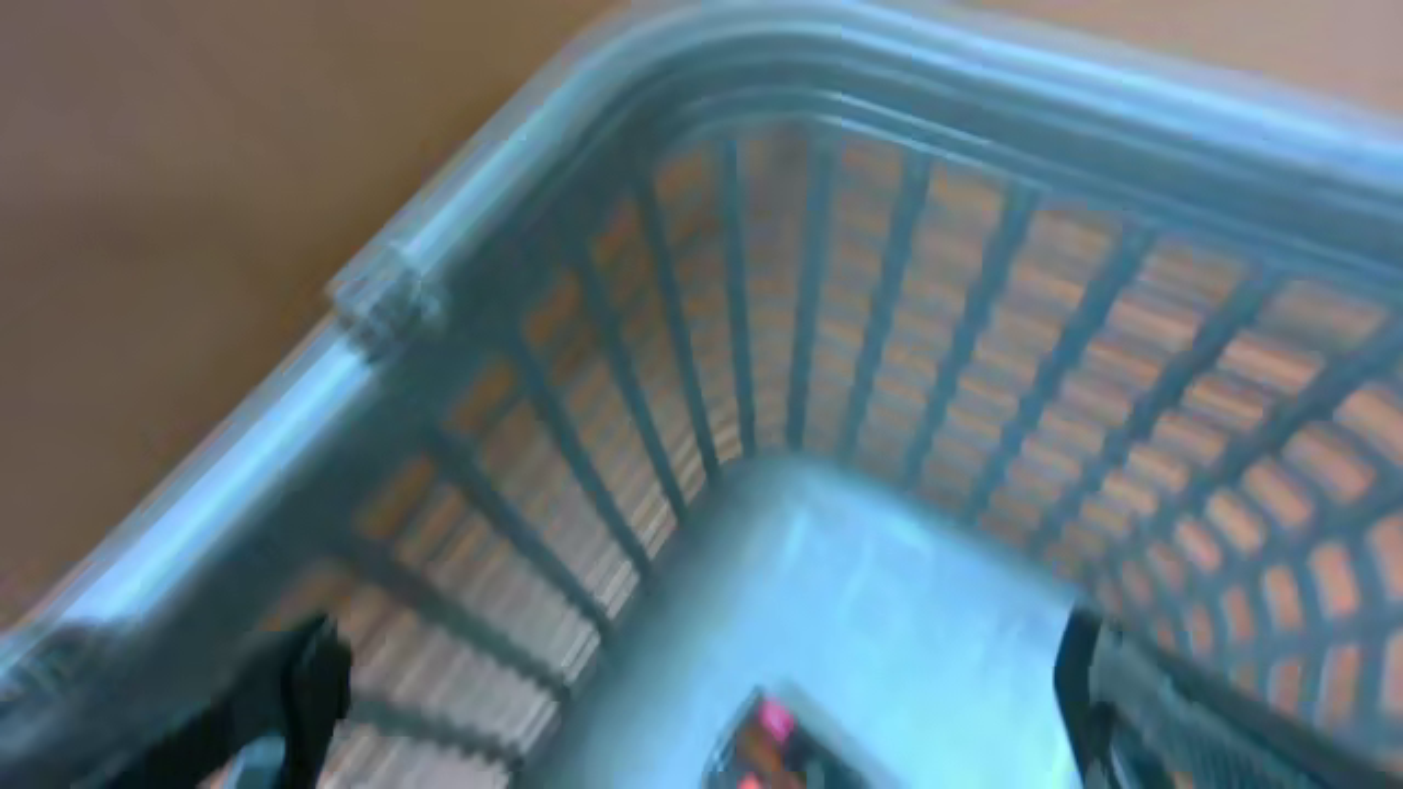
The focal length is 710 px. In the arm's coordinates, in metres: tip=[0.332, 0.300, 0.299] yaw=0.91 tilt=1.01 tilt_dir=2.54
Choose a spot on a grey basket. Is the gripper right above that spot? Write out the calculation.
Grey basket: pixel (948, 248)
Spot straight below the gripper: (751, 781)
Offset right in the picture ≈ 0.080 m
Offset up in the picture ≈ 0.157 m
Picture right, in the arm's axes = (cos(yaw), sin(yaw)) = (cos(0.91), sin(0.91)) = (0.614, 0.790)
Picture up, in the arm's axes = (-sin(yaw), cos(yaw)) = (-0.790, 0.614)
Move = offset right × picture right + offset up × picture up = 0.080 × (0.614, 0.790) + 0.157 × (-0.790, 0.614) = (-0.075, 0.160) m
New position = tip + move = (0.332, 0.300) + (-0.075, 0.160) = (0.257, 0.460) m
Distance to move = √((-0.075)² + 0.160²) = 0.177 m
Lined up (within 0.02 m)? 0.177 ≥ 0.02, so no
